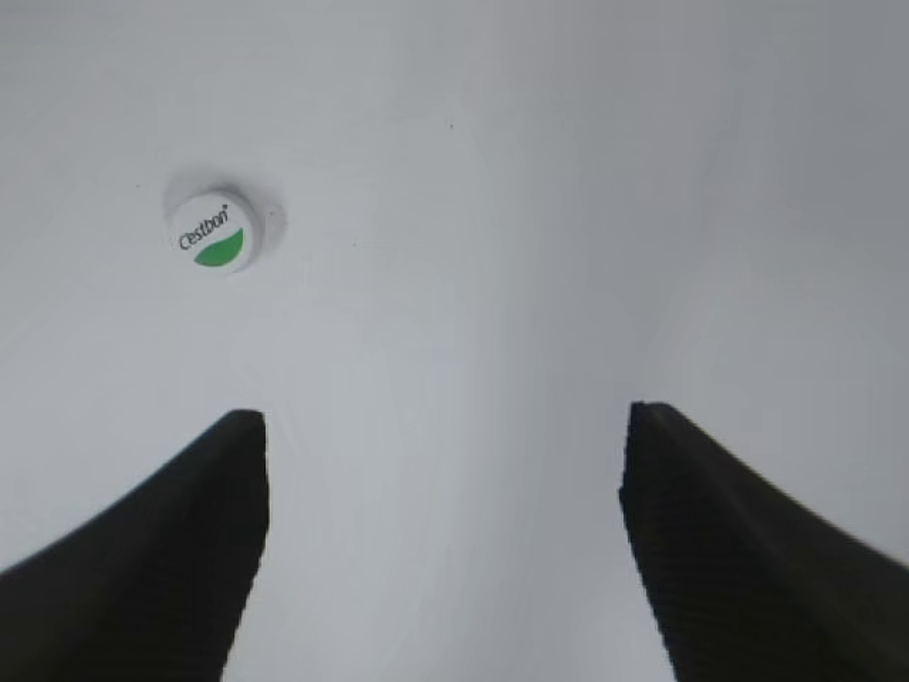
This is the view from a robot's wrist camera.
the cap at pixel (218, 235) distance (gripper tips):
15 centimeters
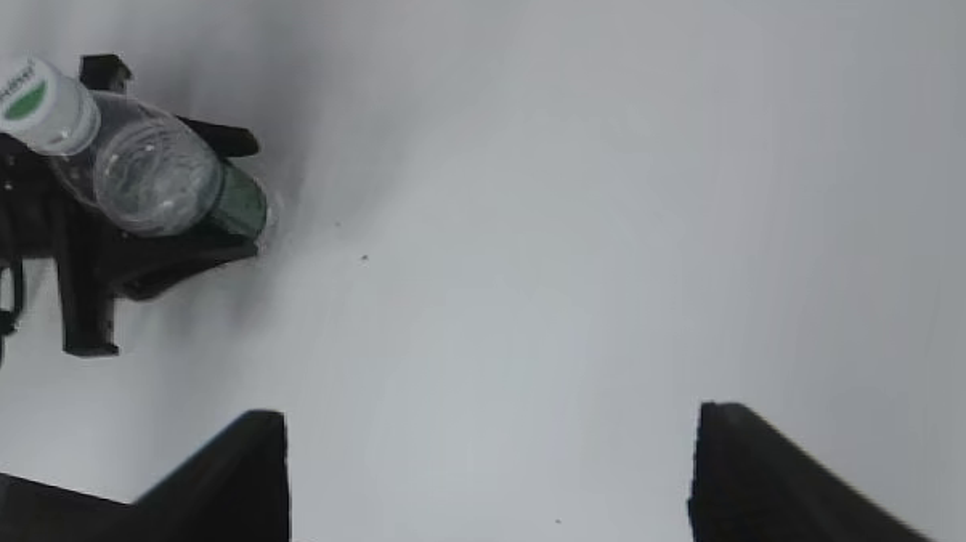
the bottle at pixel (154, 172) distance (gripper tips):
30 centimeters
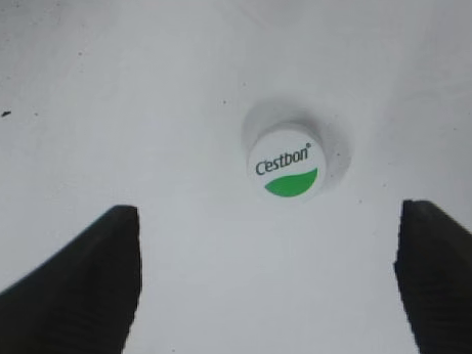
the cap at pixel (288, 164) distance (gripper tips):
6 centimeters
